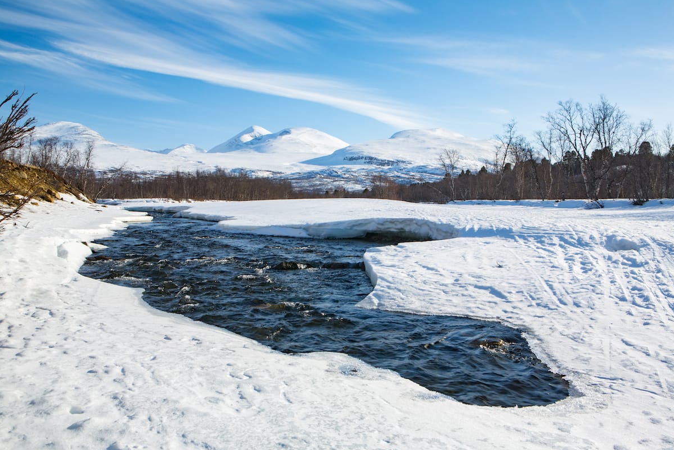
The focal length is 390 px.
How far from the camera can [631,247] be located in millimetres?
10582

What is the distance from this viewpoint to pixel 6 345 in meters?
5.03

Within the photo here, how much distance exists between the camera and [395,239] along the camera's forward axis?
20074mm

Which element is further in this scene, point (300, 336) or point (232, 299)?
point (232, 299)

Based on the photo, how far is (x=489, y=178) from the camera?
70.2 m

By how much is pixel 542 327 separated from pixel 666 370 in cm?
192

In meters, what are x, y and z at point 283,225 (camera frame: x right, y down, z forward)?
(-3.02, 0.05, 21.74)

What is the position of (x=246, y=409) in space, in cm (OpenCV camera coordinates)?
(-90, 183, 387)

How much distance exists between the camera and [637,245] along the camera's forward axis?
1047 centimetres

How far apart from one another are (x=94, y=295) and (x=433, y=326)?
6921 millimetres

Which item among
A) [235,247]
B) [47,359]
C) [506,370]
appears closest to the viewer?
[47,359]

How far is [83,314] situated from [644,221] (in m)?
18.5

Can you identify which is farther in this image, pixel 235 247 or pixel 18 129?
pixel 235 247

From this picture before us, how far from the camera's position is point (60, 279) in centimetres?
870

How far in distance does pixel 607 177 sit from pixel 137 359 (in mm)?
48605

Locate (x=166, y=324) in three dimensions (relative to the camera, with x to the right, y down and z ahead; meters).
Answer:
(-2.94, 1.72, 6.69)

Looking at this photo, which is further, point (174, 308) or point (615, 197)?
point (615, 197)

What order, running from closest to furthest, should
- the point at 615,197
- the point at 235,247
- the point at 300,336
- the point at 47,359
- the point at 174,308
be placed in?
the point at 47,359 < the point at 300,336 < the point at 174,308 < the point at 235,247 < the point at 615,197

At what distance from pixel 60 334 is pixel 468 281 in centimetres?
811

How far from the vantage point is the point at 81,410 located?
11.7 feet

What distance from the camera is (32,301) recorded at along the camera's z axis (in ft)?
22.9

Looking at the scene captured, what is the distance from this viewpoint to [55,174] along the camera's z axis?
35127 mm

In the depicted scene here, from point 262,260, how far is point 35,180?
15.6 m
